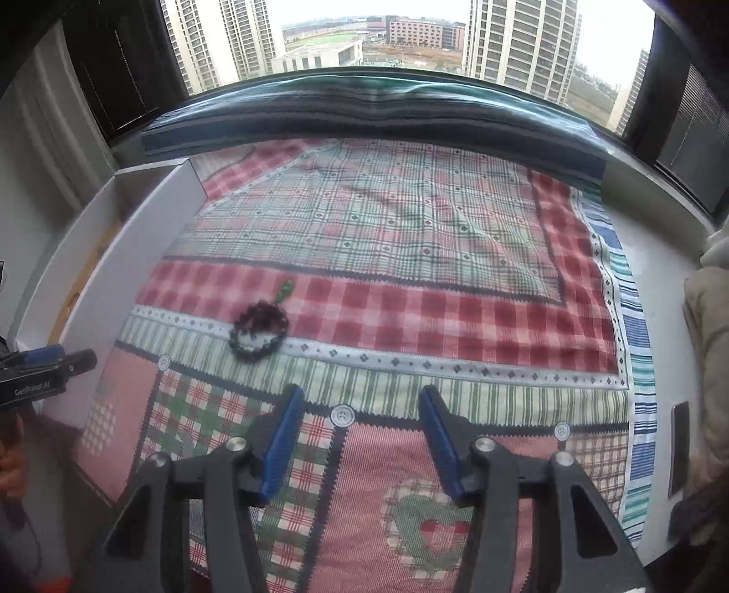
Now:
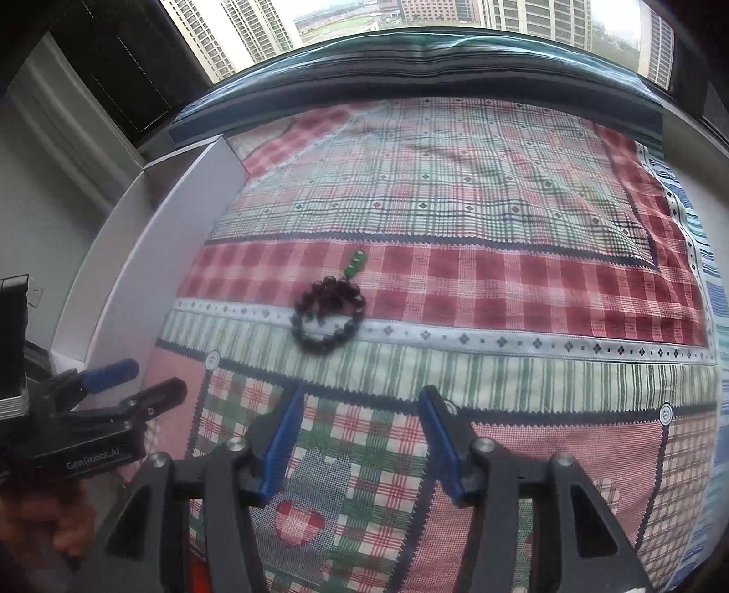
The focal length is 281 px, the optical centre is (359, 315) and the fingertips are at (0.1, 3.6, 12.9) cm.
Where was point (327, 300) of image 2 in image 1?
[259, 319]
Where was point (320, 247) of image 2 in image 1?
[257, 274]
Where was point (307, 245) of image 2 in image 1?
[248, 271]
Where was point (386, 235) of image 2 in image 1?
[312, 268]
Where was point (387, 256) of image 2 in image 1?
[310, 286]
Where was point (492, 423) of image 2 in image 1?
[384, 427]
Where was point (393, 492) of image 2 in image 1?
[303, 476]
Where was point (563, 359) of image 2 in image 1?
[451, 379]
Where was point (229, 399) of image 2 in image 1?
[176, 395]
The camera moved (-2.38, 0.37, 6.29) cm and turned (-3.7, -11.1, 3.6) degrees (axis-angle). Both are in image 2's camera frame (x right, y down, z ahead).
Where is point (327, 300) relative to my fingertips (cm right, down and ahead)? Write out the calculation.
Match in image 1: (259, 319)
Lens distortion: too large to triangulate
Depth by eye ~ 27.0 cm
Right of the camera = (x - centre x) * depth / focal length = (327 - 359) * 27.0 / 281 = -3.1 cm
Down from the camera = (y - centre y) * depth / focal length = (300 - 315) * 27.0 / 281 = -1.4 cm
From the fingertips = (right, down, depth) - fingertips = (-3.1, -1.4, 27.0) - (0.1, 3.6, 12.9) = (-3.2, -5.0, 14.1) cm
If I closed now, would that point be between the fingertips? no
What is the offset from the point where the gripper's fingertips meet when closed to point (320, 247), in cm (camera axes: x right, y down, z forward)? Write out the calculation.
Match in image 1: (257, 274)
Lens distortion: small
With the camera's turn undone = (257, 274) rotated by (3.7, 11.1, -3.6) degrees = (312, 262)
Shift in y = 262 - 247 = 15 px
Pixels from centre = 262 - 315 = -53 px
Depth = (focal length * move down - pixels from centre * move ahead) / shift = (281 * 0.37 - (-53) * 6.29) / 15 = (103.97 - (-333.37)) / 15 = 437.34 / 15 = 29.2 cm
Right of the camera ~ -4.2 cm
Down from the camera ~ -7.2 cm
From the fingertips = (right, down, depth) - fingertips = (-4.2, -7.2, 29.2) - (0.1, 3.6, 12.9) = (-4.3, -10.8, 16.3) cm
If I closed now, would that point be between the fingertips? no
